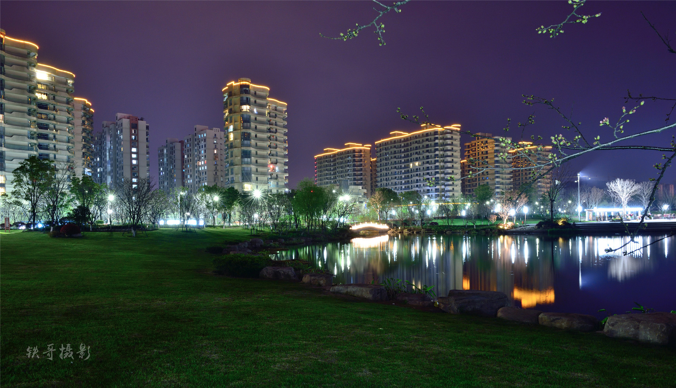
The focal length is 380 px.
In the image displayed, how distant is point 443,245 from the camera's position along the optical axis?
44250mm

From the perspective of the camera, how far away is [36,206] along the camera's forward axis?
43531 millimetres

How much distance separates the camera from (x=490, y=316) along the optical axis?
11.4 metres

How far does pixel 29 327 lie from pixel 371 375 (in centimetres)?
653

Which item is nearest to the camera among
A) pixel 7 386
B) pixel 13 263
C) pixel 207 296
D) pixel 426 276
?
pixel 7 386

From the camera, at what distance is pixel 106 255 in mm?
21766

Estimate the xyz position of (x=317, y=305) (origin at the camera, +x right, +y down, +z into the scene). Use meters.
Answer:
(-0.59, 3.30, 11.13)

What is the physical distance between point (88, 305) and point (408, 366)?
789cm

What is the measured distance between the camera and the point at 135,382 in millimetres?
5246

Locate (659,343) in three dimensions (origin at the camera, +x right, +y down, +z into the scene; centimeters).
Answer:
(678, 314, 795)

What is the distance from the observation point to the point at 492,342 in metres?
7.82

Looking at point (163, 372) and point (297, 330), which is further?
point (297, 330)

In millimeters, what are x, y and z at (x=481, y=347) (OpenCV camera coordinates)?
(2818, 3004, 7379)

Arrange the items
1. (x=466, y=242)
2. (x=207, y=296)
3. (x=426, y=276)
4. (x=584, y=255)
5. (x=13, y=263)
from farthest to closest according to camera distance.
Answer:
(x=466, y=242) > (x=584, y=255) > (x=426, y=276) > (x=13, y=263) > (x=207, y=296)

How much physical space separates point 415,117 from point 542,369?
188 inches

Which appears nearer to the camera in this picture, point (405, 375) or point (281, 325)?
point (405, 375)

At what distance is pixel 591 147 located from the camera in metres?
5.27

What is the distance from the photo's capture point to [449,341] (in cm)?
777

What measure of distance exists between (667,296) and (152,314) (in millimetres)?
22095

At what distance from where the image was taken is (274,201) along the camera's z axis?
220ft

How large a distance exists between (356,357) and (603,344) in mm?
5459

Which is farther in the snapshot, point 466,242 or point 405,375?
point 466,242

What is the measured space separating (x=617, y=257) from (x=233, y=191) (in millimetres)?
65440
